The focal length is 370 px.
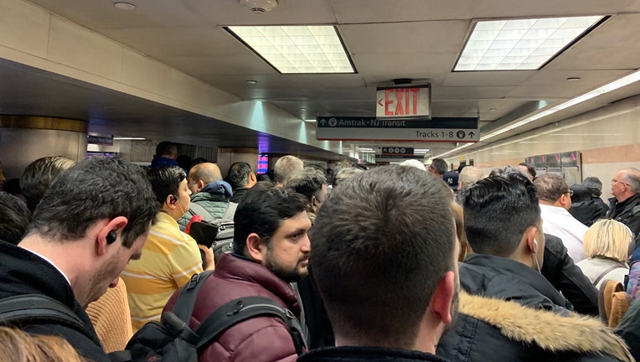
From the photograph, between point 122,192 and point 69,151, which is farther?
point 69,151

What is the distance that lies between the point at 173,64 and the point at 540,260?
428cm

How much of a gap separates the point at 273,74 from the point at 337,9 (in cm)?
219

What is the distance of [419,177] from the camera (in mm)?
776

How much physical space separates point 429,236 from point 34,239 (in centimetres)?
105

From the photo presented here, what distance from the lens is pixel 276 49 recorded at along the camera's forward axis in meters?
3.99

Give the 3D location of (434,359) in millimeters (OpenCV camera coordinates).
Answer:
(197, 309, 646)

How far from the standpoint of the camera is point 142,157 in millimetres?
15516

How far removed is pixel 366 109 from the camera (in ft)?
24.8

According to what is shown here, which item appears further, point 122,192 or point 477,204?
point 477,204

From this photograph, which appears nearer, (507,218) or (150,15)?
(507,218)

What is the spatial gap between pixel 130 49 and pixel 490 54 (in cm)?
381

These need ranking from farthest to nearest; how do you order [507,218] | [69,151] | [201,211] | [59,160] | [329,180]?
[329,180]
[69,151]
[201,211]
[59,160]
[507,218]

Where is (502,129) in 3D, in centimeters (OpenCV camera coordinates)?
(506, -143, 1040)

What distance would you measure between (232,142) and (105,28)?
19.3ft

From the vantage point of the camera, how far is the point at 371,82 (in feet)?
16.9

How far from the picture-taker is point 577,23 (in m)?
3.14

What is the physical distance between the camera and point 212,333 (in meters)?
1.14

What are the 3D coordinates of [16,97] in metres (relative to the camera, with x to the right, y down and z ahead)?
(-3.45, -0.95, 4.25)

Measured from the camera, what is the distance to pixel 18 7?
2742 millimetres

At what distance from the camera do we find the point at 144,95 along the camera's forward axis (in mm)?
4137

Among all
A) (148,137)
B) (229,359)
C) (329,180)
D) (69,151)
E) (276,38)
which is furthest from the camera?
(148,137)

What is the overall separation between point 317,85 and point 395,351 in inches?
204
